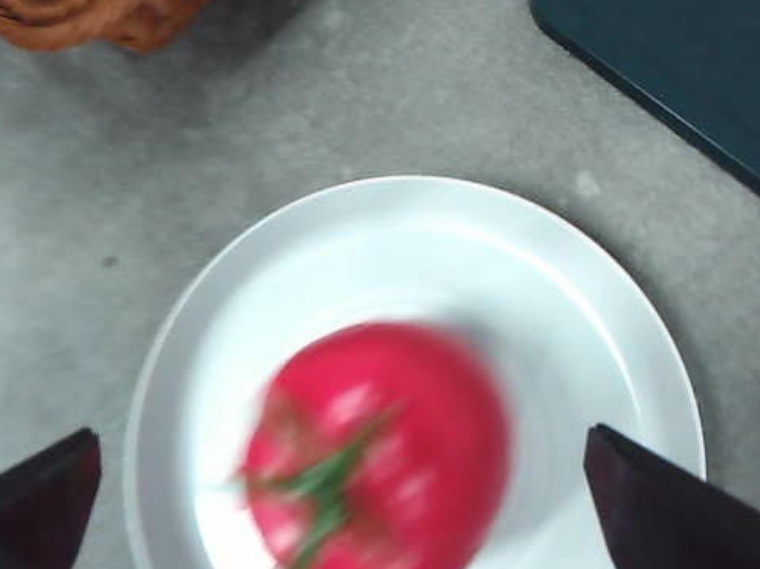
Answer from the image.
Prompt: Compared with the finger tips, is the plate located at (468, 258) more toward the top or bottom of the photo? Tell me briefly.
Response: The plate located at (468, 258) is nearer the top of the photo than the finger tips.

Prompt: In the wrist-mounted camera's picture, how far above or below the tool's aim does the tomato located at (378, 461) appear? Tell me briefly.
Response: About 36 mm down.

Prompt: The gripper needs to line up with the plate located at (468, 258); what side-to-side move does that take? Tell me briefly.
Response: Estimate: 44 mm right.

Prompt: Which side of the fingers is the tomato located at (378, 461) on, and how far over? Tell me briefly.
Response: About 8 mm right, I think.

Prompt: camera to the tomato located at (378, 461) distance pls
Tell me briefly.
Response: Looks like 180 mm.

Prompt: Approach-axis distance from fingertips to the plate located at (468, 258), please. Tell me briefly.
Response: About 134 mm, forward only.

